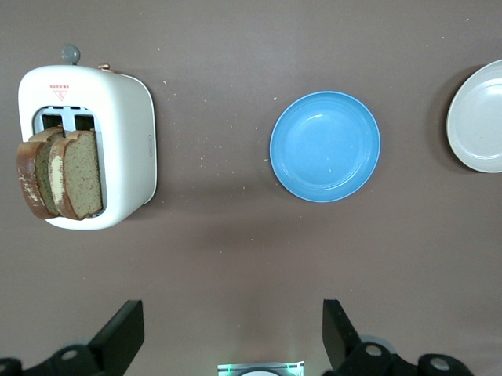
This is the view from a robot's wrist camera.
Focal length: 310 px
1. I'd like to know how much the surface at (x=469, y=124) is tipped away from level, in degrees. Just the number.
2
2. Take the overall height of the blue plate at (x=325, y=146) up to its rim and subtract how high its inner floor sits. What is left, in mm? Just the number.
16
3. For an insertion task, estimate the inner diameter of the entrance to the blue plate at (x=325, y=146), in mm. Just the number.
187
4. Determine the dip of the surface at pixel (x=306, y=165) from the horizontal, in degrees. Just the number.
2
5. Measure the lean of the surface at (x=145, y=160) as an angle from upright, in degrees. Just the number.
1
